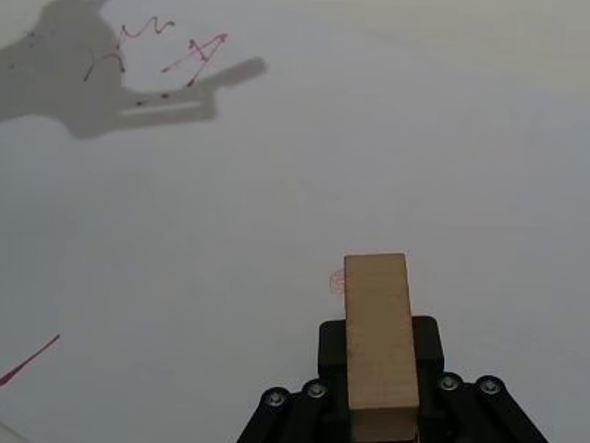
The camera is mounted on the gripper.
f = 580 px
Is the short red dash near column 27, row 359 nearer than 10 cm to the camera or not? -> No.
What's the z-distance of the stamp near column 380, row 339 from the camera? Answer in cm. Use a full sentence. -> The stamp near column 380, row 339 appears at a camera distance of 15.3 cm.
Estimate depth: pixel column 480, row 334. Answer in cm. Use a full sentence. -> Pixel column 480, row 334 appears at a camera distance of 17.7 cm.
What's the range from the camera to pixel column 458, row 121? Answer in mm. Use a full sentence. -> The z-distance from the camera to pixel column 458, row 121 is 218 mm.
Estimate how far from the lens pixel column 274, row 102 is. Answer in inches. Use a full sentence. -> From the lens, pixel column 274, row 102 is about 9.1 in away.
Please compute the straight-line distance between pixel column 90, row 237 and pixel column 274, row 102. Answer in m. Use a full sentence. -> The distance from pixel column 90, row 237 to pixel column 274, row 102 is 0.084 m.
